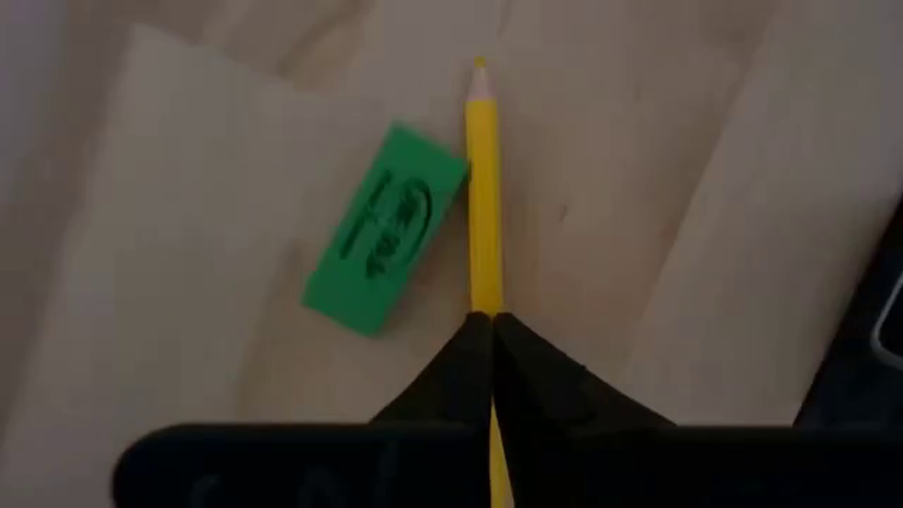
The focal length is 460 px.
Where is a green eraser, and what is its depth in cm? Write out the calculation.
Pixel: (384, 233)
Edge pixels: (337, 319), (432, 144)
Size in pixels = √((432 − 337)² + (319 − 144)²) = 199 px
Physical size ≈ 4.8 cm
Depth = focal length × physical size ÷ size in pixels = 460 × 4.8 ÷ 199 = 11.1 cm
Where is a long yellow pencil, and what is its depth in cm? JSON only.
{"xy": [481, 112], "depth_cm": 10.7}
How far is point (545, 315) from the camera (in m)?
0.124
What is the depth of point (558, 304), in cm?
12.3
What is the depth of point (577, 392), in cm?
6.7
